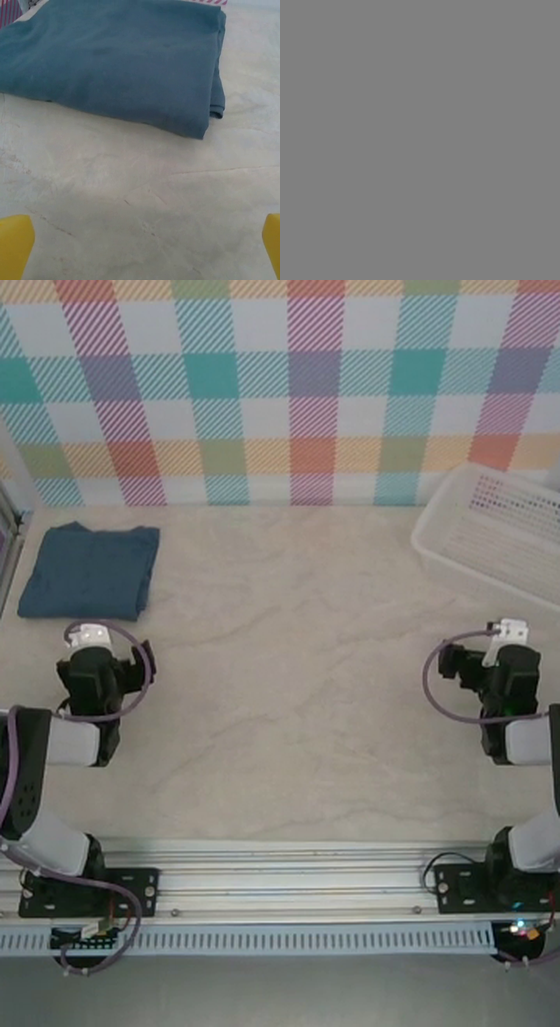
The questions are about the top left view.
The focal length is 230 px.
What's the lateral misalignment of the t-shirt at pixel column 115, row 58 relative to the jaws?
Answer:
From here, 0.026 meters left.
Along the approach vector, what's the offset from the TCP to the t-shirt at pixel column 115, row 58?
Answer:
0.135 meters ahead.
